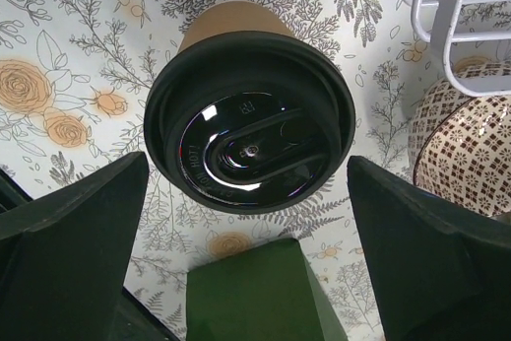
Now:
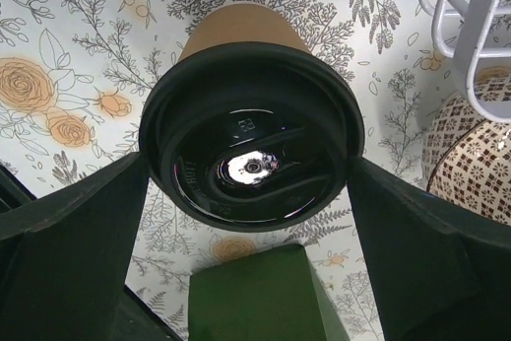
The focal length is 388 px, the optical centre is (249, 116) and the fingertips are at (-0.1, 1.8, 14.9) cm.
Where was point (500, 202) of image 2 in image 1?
[483, 185]
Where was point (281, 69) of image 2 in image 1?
[274, 54]
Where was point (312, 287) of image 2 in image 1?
[307, 280]
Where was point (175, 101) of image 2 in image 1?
[178, 88]
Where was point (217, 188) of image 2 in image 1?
[219, 171]
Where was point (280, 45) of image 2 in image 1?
[274, 33]
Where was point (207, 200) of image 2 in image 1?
[210, 183]
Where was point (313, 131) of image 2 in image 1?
[309, 111]
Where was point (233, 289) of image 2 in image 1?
[231, 283]
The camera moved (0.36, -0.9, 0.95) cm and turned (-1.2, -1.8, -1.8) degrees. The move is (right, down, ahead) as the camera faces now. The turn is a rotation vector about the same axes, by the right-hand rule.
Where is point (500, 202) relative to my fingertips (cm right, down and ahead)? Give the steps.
Match in image 1: (483, 185)
Lens distortion: small
Without the rotation = (483, 185) rotated by (1.2, 1.8, 1.8) degrees = (497, 186)
Disparity in y = 186 − 202 = -16 px
Pixels from centre = 186 − 116 = 70 px
Depth = (focal length × move down − pixels from centre × move ahead) / disparity = (388 × (-0.9) − 70 × 0.95) / (-16) = (-349.2 − 66.5) / (-16) = -415.7 / (-16) = 26.0 cm
Right of the camera ≈ 17.1 cm
Down from the camera ≈ 5.8 cm
From the fingertips = (right, down, depth) − fingertips = (17.1, 5.8, 26.0) − (-0.1, 1.8, 14.9) = (17.2, 4.0, 11.1) cm
Between the fingers? no
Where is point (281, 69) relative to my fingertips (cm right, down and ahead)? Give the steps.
Match in image 1: (274, 54)
Lens distortion: small
Without the rotation = (274, 54) rotated by (1.2, 1.8, 1.8) degrees = (288, 46)
Disparity in y = 46 − 69 = -23 px
Pixels from centre = 46 − 116 = -70 px
Depth = (focal length × move down − pixels from centre × move ahead) / disparity = (388 × (-0.9) − (-70) × 0.95) / (-23) = (-349.2 − (-66.5)) / (-23) = -282.7 / (-23) = 12.3 cm
Right of the camera = (x − centre x) × depth / focal length = (281 − 249) × 12.3 / 388 = 1.0 cm
Down from the camera = (y − centre y) × depth / focal length = (69 − 116) × 12.3 / 388 = -1.5 cm
From the fingertips = (right, down, depth) − fingertips = (1.0, -1.5, 12.3) − (-0.1, 1.8, 14.9) = (1.1, -3.3, -2.6) cm
Between the fingers? no
